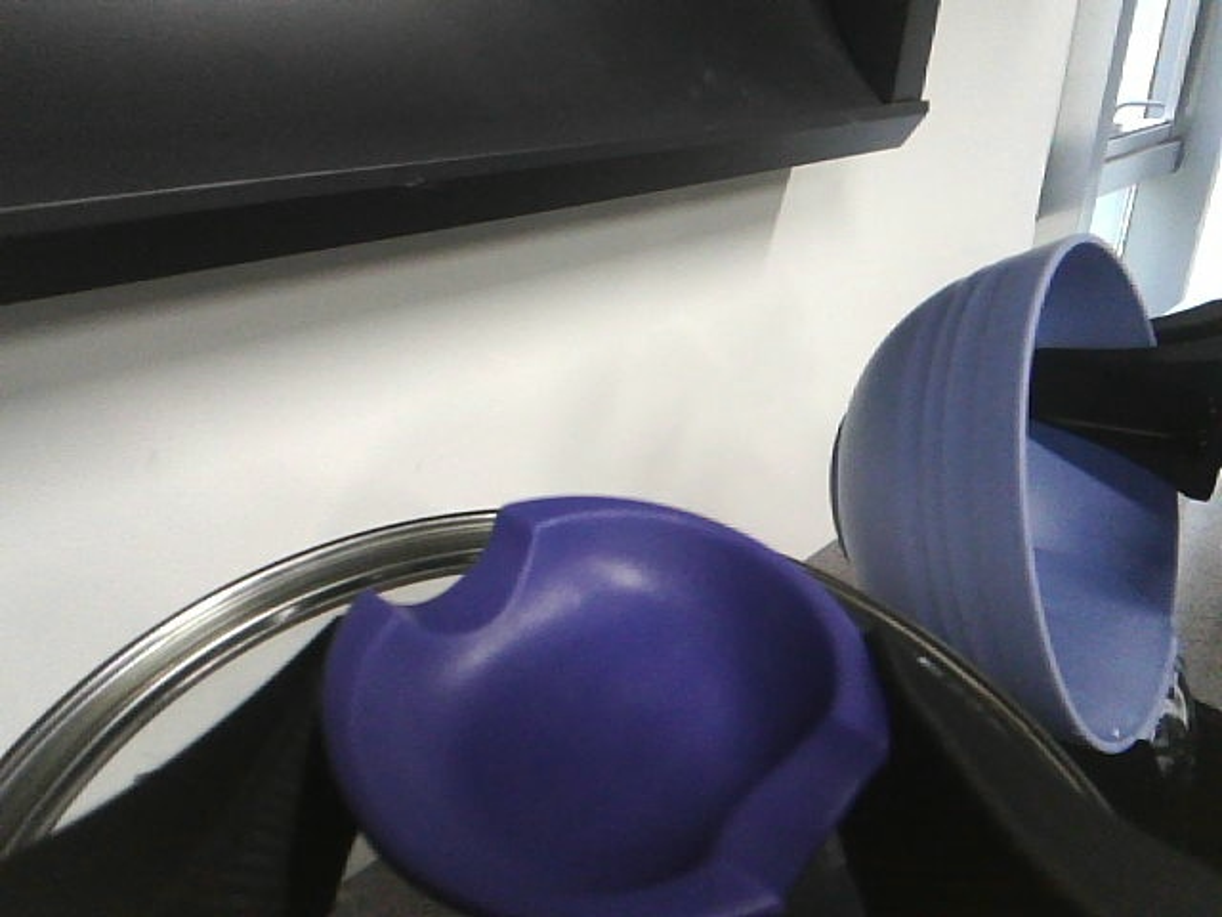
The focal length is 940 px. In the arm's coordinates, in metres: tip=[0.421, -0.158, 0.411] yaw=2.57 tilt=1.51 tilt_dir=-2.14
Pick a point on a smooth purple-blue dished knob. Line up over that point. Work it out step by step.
Smooth purple-blue dished knob: at (631, 725)
Where the gripper would land: (608, 688)
Error right in the picture ≈ 0.002 m
Error up in the picture ≈ -0.016 m
Picture right, in the arm's axes = (cos(yaw), sin(yaw)) = (cos(2.57), sin(2.57)) = (-0.841, 0.541)
Picture up, in the arm's axes = (-sin(yaw), cos(yaw)) = (-0.541, -0.841)
Move = error right × picture right + error up × picture up = 0.002 × (-0.841, 0.541) + (-0.016) × (-0.541, -0.841) = (0.007, 0.015) m
Target = tip + move = (0.421, -0.158) + (0.007, 0.015) = (0.428, -0.143) m
Distance to move = √(0.007² + 0.015²) = 0.017 m
Lined up before moving (within 0.02 m)? 0.017 < 0.02, so yes
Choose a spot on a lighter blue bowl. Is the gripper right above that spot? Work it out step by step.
Lighter blue bowl: at (1003, 530)
Where the gripper would land: (608, 688)
Error right in the picture ≈ 0.095 m
Error up in the picture ≈ 0.102 m
Picture right, in the arm's axes = (cos(yaw), sin(yaw)) = (cos(2.57), sin(2.57)) = (-0.841, 0.541)
Picture up, in the arm's axes = (-sin(yaw), cos(yaw)) = (-0.541, -0.841)
Move = error right × picture right + error up × picture up = 0.095 × (-0.841, 0.541) + 0.102 × (-0.541, -0.841) = (-0.135, -0.034) m
Target = tip + move = (0.421, -0.158) + (-0.135, -0.034) = (0.286, -0.192) m
Distance to move = √((-0.135)² + (-0.034)²) = 0.139 m
Lined up (within 0.02 m)? 0.139 ≥ 0.02, so no
